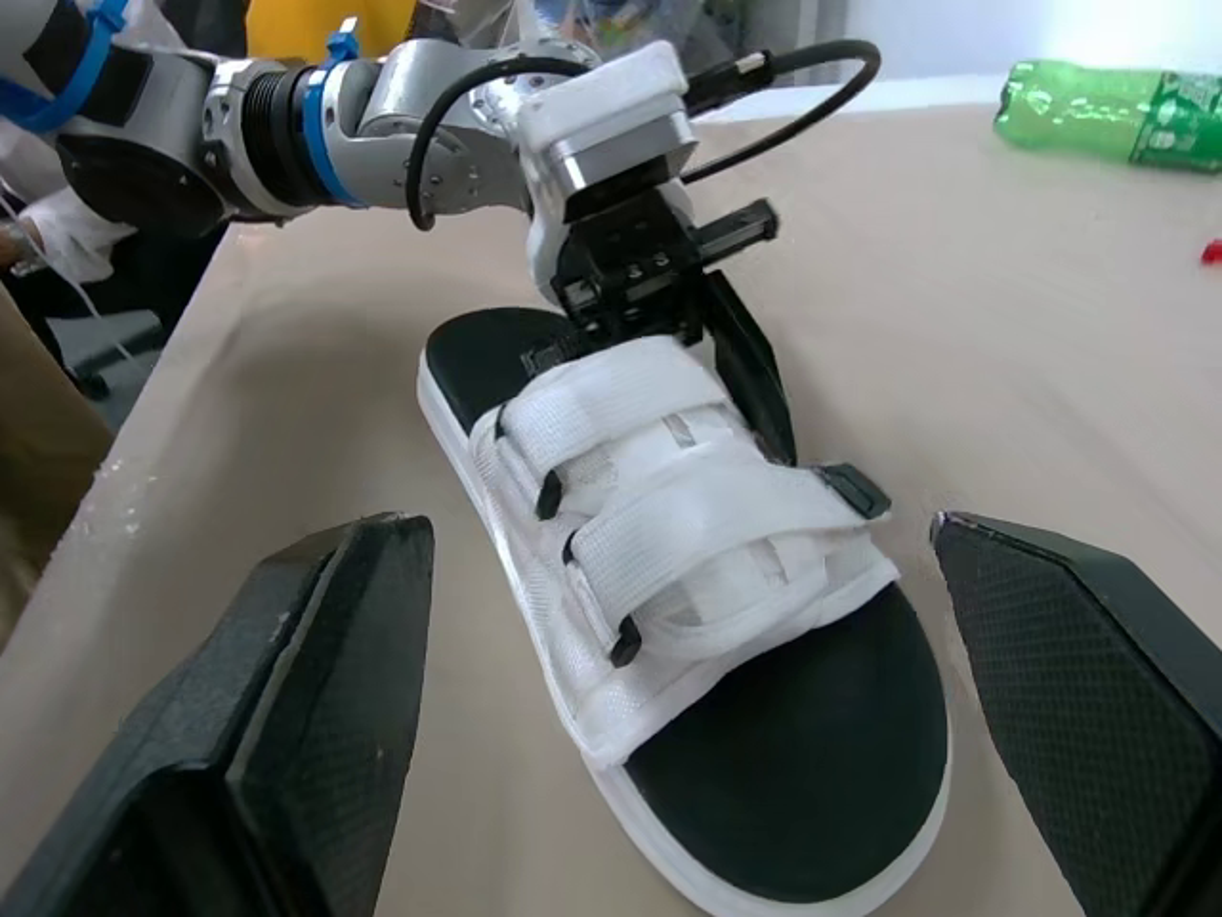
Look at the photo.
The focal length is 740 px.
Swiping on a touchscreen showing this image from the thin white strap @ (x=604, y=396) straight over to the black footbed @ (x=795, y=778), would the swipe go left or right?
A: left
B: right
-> B
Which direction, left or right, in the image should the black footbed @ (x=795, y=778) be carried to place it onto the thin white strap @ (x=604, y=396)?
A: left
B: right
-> A
